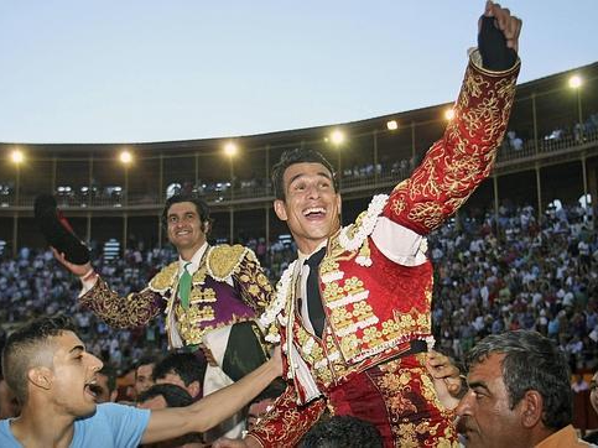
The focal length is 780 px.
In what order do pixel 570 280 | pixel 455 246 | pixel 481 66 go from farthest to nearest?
pixel 455 246 → pixel 570 280 → pixel 481 66

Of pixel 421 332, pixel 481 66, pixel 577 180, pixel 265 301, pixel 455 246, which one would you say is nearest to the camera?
pixel 481 66

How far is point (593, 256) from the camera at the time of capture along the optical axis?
15.5 meters

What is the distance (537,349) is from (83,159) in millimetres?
28045

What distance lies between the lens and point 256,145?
27123 mm

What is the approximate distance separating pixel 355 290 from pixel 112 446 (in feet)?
3.53

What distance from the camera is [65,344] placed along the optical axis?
2.62m

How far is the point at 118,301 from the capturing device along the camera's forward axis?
5.05 m

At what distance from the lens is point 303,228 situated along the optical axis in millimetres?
2703

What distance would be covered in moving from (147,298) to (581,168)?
67.7 feet

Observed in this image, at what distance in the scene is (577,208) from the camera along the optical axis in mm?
18644

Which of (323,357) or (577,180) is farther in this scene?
(577,180)

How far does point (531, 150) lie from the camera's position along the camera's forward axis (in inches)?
894

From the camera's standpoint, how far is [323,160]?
9.15 feet

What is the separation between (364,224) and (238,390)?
864 millimetres

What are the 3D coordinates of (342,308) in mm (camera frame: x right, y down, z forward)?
(137, 268, 2482)

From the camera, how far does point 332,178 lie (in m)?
2.77

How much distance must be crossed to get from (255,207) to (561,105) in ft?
34.1

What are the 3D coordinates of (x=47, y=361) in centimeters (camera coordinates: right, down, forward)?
(-83, 46, 257)

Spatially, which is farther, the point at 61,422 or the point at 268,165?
the point at 268,165

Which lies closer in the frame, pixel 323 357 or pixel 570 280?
pixel 323 357

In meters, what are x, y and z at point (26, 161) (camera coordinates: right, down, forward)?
(-10.37, -2.38, 29.49)

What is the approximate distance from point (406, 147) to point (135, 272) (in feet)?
32.8
